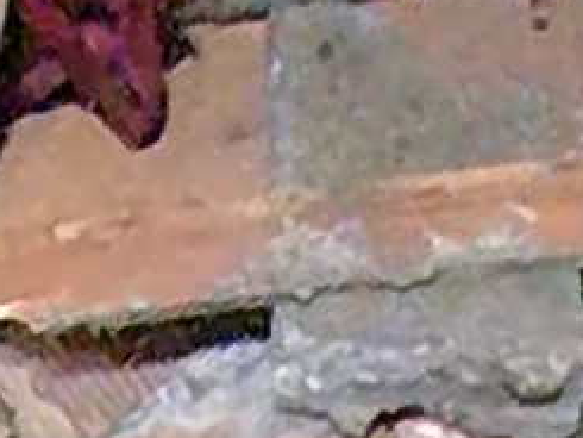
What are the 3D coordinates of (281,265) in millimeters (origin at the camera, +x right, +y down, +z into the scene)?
(-5, 23, 811)

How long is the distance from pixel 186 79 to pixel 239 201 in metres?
0.186

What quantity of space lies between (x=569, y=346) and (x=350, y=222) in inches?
5.11

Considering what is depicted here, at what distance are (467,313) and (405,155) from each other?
0.105 meters

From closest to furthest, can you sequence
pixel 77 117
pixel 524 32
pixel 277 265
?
1. pixel 277 265
2. pixel 77 117
3. pixel 524 32

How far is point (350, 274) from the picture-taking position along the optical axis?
81.3 cm

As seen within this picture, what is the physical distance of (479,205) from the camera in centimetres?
84.5

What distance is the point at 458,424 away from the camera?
0.829m

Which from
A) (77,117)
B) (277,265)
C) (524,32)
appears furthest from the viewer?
(524,32)

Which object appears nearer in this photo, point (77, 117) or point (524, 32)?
point (77, 117)

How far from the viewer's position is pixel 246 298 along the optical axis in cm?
80.8

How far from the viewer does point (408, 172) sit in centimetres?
85.9

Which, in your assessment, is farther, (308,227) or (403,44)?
(403,44)

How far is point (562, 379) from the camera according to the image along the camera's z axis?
0.818 metres

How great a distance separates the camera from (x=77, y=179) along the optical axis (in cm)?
87.5

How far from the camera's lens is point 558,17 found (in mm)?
1048

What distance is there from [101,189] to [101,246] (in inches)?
2.40

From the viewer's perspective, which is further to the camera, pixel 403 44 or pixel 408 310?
pixel 403 44

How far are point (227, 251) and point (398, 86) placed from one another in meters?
0.174

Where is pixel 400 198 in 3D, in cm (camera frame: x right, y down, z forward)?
(5.8, -1.1, 84.5)

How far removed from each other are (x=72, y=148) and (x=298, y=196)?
159mm

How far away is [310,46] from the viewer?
36.72 inches

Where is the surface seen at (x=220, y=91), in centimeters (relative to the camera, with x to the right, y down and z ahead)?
(-4.3, -7.7, 97.4)
